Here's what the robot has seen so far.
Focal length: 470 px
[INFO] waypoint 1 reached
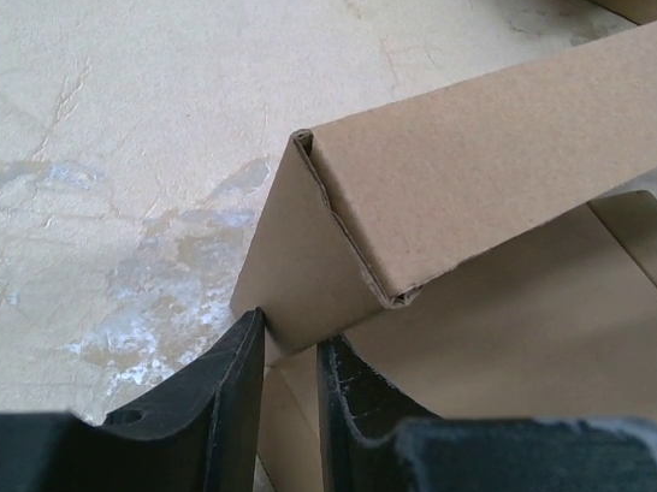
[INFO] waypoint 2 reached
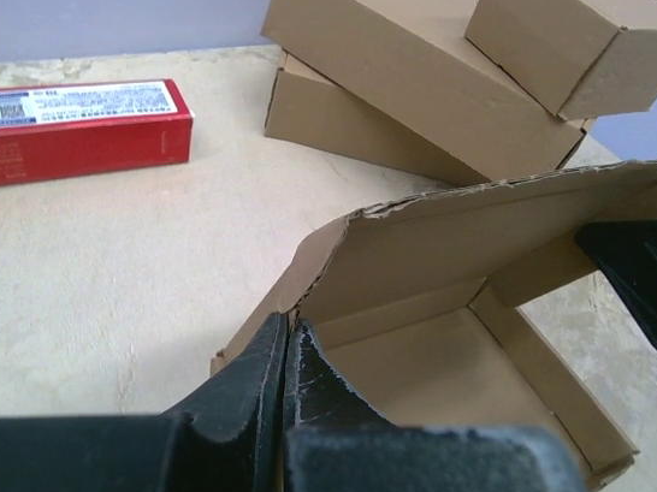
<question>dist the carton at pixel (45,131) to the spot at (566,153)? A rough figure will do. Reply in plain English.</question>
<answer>About 335 millimeters.</answer>
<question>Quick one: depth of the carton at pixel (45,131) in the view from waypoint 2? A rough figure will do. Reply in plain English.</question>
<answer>Close to 285 millimeters.</answer>
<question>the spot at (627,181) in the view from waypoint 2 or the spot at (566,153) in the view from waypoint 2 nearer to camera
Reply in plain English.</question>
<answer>Going with the spot at (627,181) in the view from waypoint 2.</answer>
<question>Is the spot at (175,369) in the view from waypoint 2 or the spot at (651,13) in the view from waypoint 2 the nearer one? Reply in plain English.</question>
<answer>The spot at (175,369) in the view from waypoint 2 is in front.</answer>
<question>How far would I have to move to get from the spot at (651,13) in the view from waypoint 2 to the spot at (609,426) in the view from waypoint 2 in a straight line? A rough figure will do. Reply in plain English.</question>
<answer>Just about 256 millimeters.</answer>
